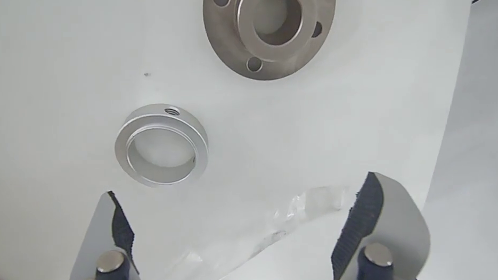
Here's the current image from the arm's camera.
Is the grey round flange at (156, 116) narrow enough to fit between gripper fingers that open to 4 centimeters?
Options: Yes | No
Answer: No
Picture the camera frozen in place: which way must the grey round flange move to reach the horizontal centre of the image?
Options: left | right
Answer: right
